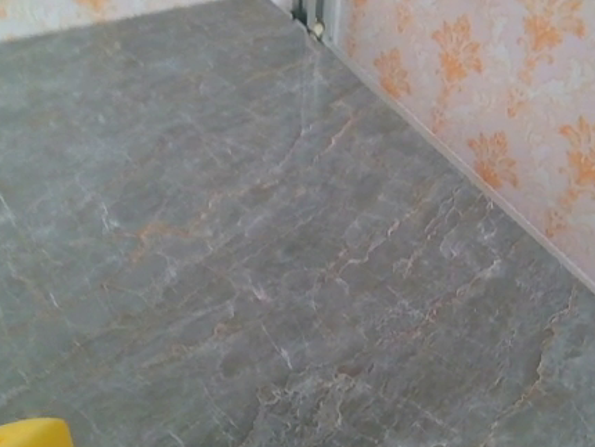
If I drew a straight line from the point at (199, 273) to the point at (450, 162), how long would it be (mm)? 189 millimeters.
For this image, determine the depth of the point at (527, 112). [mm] 370 millimeters.
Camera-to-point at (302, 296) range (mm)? 295 millimeters.
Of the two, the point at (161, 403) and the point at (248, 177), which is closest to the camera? The point at (161, 403).
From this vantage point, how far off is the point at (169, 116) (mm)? 404 millimeters.
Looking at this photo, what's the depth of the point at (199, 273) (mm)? 305 millimeters.
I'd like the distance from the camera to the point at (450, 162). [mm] 375 millimeters.
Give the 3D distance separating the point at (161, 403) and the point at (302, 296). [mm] 89 millimeters.
